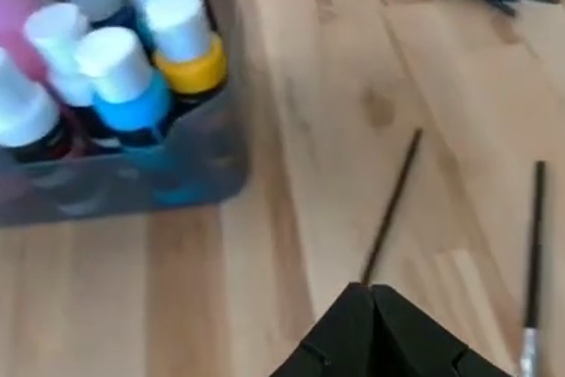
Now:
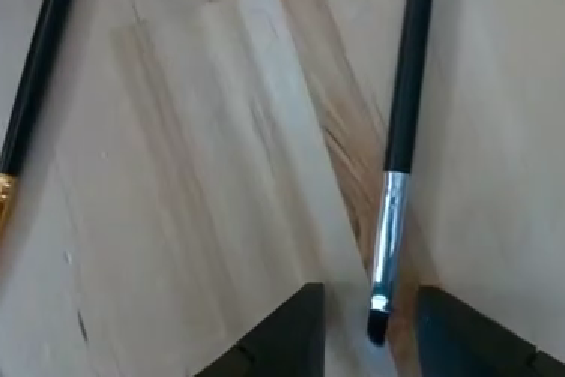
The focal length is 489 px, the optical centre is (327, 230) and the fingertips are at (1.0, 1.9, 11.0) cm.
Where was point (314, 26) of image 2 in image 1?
[488, 267]
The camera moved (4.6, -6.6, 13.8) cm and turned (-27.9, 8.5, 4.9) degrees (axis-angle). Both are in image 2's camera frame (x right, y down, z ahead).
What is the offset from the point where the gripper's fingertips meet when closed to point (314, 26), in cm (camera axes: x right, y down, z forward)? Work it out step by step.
Match in image 1: (488, 267)
Lens distortion: small
Without the rotation = (488, 267) rotated by (27.9, -8.5, -4.9) degrees = (412, 8)
Shift in x = 412 - 314 = 98 px
Pixels from centre = 412 - 327 = 85 px
Depth = (focal length * move right - pixels from centre * move ahead) / shift = (489 * 4.6 - 85 * 13.8) / 98 = (2249.4 - 1173) / 98 = 1076.4 / 98 = 11.0 cm
Right of the camera = (x - centre x) * depth / focal length = (314 - 327) * 11.0 / 489 = -0.3 cm
Down from the camera = (y - centre y) * depth / focal length = (26 - 230) * 11.0 / 489 = -4.6 cm
From the fingertips = (right, down, depth) - fingertips = (-0.3, -4.6, 11.0) - (1.0, 1.9, 11.0) = (-1.3, -6.5, 0.0) cm
Between the fingers? no
